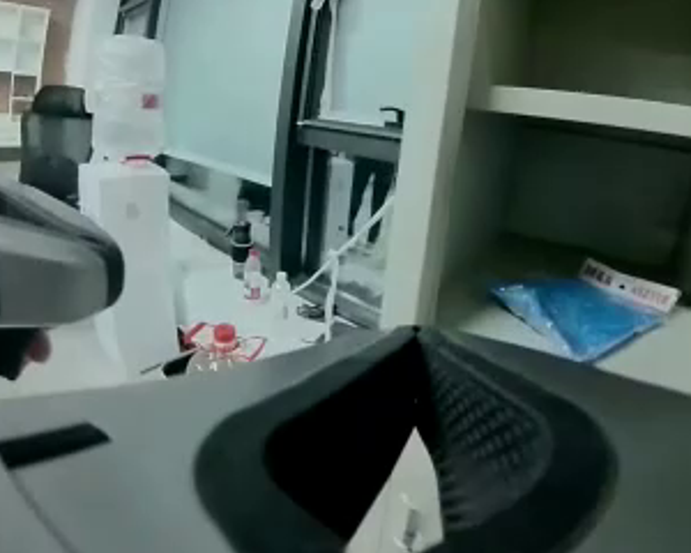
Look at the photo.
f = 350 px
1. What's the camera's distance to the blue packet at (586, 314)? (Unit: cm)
30 cm
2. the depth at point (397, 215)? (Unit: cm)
25 cm
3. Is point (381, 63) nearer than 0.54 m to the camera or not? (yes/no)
no
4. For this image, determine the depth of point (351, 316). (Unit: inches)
56 in
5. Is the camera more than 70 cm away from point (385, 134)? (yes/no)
yes
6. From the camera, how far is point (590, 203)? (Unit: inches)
19 in
